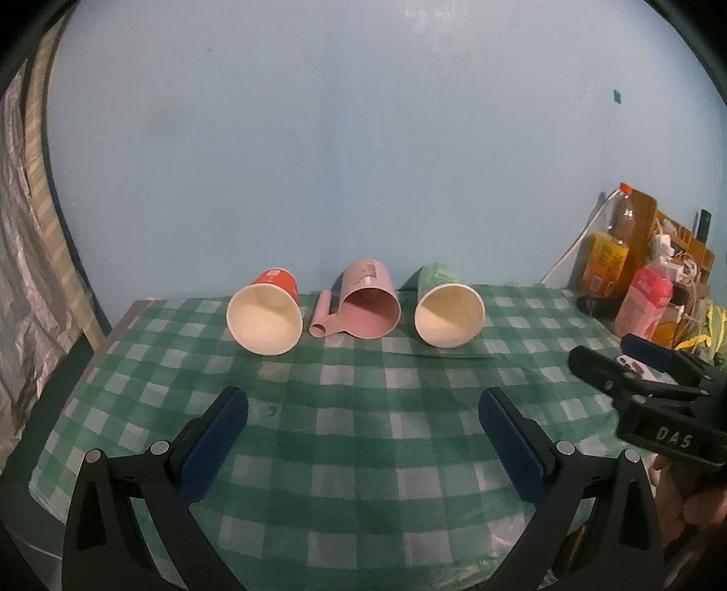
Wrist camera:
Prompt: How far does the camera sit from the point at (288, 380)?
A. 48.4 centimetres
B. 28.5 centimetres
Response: B

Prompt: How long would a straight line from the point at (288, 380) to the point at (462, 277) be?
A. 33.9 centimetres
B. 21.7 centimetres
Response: A

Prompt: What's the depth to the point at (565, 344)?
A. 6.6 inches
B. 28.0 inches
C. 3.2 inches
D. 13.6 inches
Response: D

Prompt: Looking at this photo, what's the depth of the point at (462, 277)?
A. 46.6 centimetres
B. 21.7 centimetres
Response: A

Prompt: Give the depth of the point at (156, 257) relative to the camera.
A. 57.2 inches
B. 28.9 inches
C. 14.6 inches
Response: C

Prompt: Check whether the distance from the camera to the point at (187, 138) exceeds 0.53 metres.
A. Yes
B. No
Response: B

